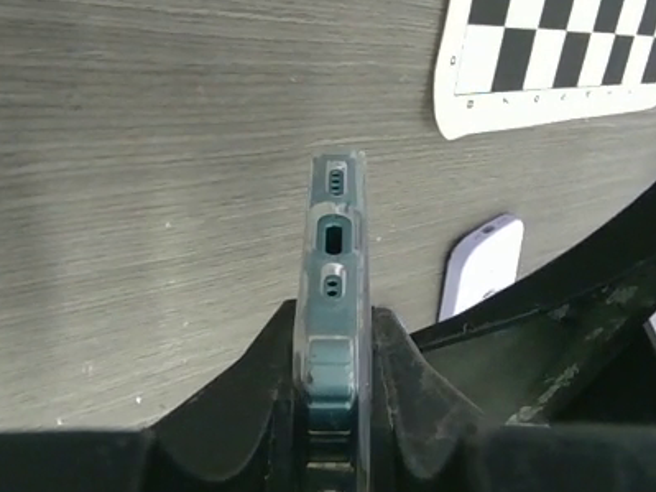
more distant of the spot at (477, 132) / the spot at (161, 28) = The spot at (477, 132).
lens-to-spot at (459, 259) distance = 43.6 centimeters.
measured depth of the spot at (288, 331) = 12.4 centimeters.
3D dist the spot at (364, 313) to the spot at (288, 331) = 1.6 centimeters.
measured depth of the spot at (73, 254) = 25.1 centimeters.
3D dist the spot at (459, 259) to the spot at (87, 318) = 24.2 centimeters.
depth at the spot at (87, 318) = 26.5 centimeters.
